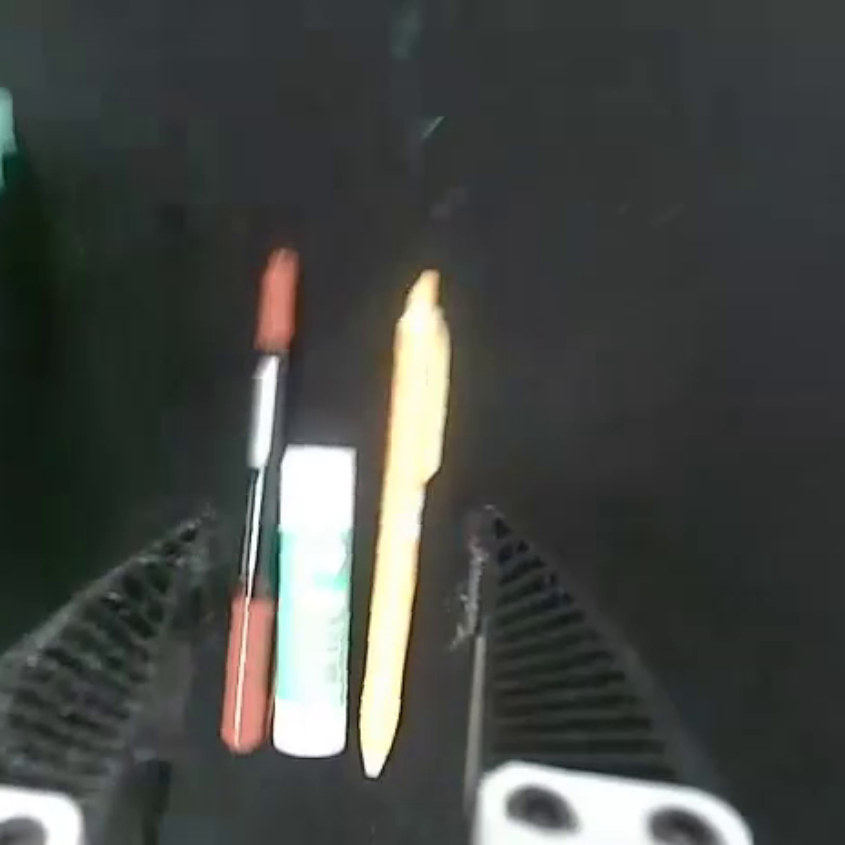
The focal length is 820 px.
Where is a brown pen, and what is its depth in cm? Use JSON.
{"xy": [259, 494], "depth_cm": 23.0}
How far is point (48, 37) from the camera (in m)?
0.239
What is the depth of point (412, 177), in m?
0.250
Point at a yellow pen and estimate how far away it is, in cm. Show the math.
Position in the image: (399, 512)
Edge pixels: (384, 768), (430, 270)
Span in the image = sqrt((430 - 384)**2 + (768 - 270)**2) = 500 px
True span ~ 14.5 cm
Depth = focal length * true span / span in the image = 820 * 14.5 / 500 = 23.8 cm
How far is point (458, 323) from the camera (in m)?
0.246
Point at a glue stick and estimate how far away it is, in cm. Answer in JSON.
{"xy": [314, 603], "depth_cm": 22.3}
